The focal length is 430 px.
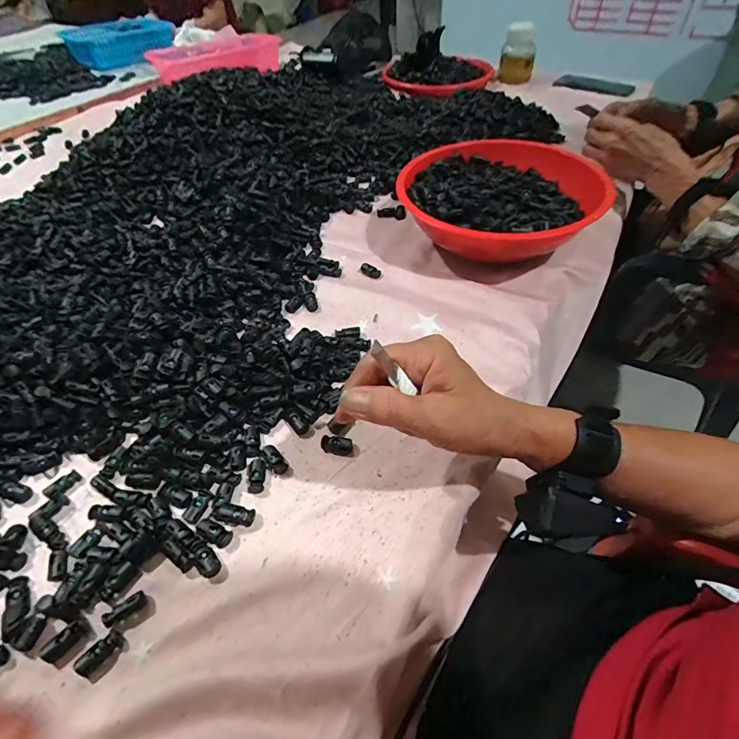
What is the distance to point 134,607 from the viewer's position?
29.9 centimetres

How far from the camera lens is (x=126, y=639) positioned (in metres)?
0.289

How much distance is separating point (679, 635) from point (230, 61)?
4.027 feet

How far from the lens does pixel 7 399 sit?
15.18 inches

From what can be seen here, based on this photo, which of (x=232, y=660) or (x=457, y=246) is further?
(x=457, y=246)

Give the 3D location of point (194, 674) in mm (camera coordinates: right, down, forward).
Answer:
(-110, 191, 269)

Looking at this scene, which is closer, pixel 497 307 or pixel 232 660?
pixel 232 660

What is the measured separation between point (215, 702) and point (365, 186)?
0.651m

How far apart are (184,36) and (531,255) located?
1315 mm

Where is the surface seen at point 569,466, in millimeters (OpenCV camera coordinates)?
(142, 68, 303)

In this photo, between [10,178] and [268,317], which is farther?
[10,178]

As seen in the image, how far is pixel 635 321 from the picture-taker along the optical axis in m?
0.613

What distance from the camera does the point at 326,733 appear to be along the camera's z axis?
248 mm

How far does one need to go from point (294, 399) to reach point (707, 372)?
585 mm

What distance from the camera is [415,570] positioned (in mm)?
301

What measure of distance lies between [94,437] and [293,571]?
8.73 inches

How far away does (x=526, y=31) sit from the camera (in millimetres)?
841

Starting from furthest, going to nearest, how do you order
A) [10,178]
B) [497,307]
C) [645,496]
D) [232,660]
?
[10,178], [497,307], [645,496], [232,660]

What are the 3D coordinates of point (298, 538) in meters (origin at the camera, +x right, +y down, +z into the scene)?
(-0.054, 0.130, 0.328)

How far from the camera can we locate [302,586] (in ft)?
0.993

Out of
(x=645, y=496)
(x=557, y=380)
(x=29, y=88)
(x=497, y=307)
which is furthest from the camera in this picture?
(x=29, y=88)

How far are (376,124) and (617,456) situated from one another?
28.03 inches

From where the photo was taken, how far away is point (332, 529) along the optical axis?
33.2 centimetres
